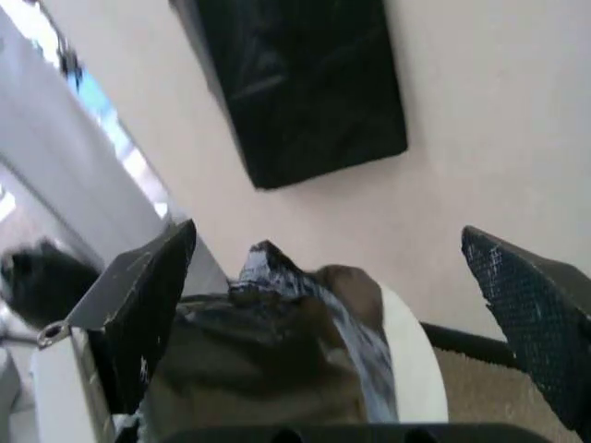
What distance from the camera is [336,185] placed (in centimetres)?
50.8

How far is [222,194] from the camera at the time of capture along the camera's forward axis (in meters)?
0.708

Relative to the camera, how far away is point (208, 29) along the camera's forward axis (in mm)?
365

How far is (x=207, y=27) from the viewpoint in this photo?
1.196 feet

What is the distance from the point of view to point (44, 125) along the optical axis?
1133 millimetres

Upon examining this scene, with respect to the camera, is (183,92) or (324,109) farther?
(183,92)

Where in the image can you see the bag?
(268, 369)

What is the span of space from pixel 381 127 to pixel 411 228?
177mm

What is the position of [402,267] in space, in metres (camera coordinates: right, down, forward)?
(0.202, 0.062, 0.549)

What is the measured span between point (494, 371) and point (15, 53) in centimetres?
163.6

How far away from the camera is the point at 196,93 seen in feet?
1.779

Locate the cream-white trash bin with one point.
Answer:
(413,362)

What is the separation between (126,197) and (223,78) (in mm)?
1151

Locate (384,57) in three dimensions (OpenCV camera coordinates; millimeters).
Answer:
(99, -132, 317)

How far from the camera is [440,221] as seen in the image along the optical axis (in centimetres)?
44.5

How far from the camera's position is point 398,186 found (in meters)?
0.446

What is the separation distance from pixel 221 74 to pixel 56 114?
3.785ft

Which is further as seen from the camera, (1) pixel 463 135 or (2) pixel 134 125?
(2) pixel 134 125

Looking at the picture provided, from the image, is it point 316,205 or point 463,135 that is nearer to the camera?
point 463,135
